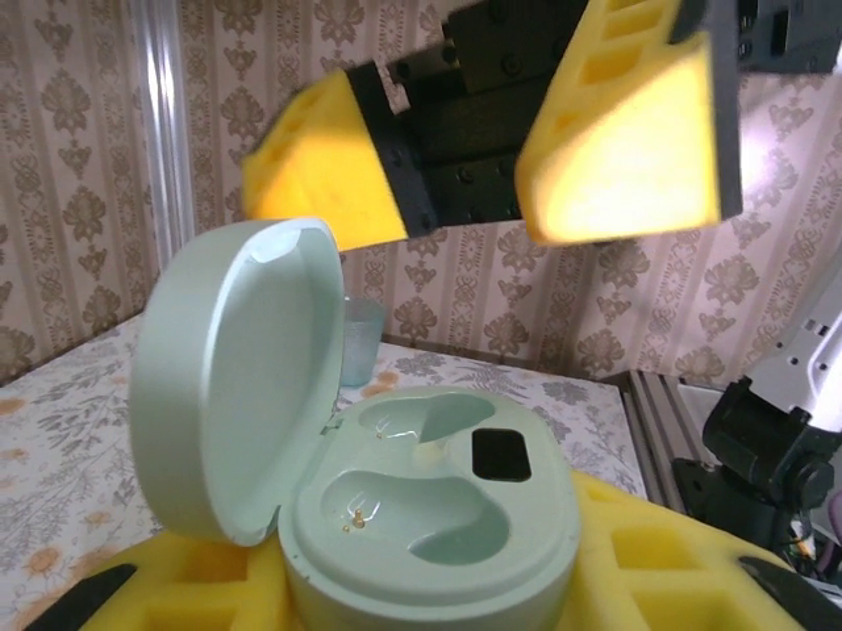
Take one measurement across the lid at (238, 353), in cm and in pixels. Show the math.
True size ≈ 3.7 cm
Edge pixels: (209, 538), (260, 221)
Size in pixels = √((260 − 209)² + (538 − 221)²) = 321 px
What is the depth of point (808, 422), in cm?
37.4
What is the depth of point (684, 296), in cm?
70.1
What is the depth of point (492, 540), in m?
0.062
